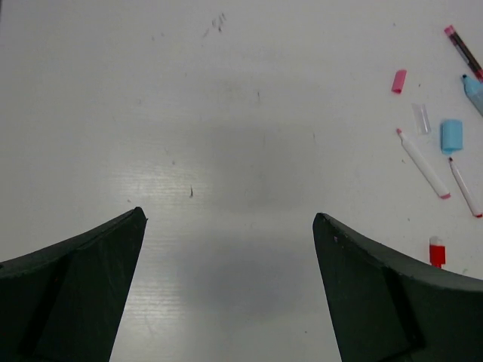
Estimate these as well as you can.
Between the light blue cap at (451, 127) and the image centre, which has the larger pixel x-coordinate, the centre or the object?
The object
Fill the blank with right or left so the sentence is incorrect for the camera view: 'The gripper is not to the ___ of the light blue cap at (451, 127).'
Left
